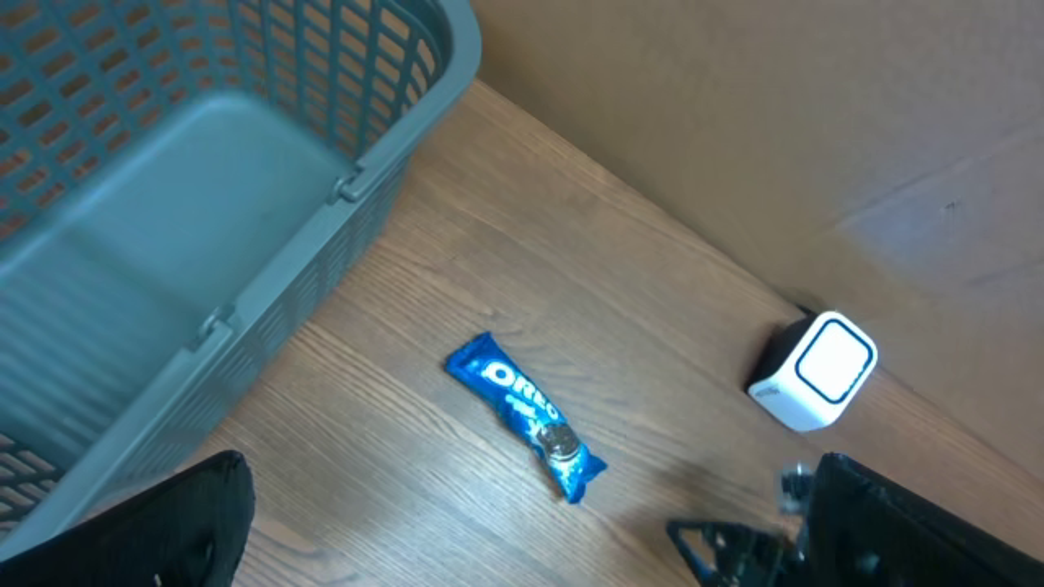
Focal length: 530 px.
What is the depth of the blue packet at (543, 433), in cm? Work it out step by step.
Real span: about 18.4 cm
Opposite edges: (463, 346), (588, 481)
Span in the image = sqrt((588 - 463)^2 + (481 - 346)^2) = 184 px
Distance from the camera = focal length * real span / span in the image = 530 * 18.4 / 184 = 53.0 cm
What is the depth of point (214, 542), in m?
0.084
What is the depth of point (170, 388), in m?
0.241
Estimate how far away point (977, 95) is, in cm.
42.3
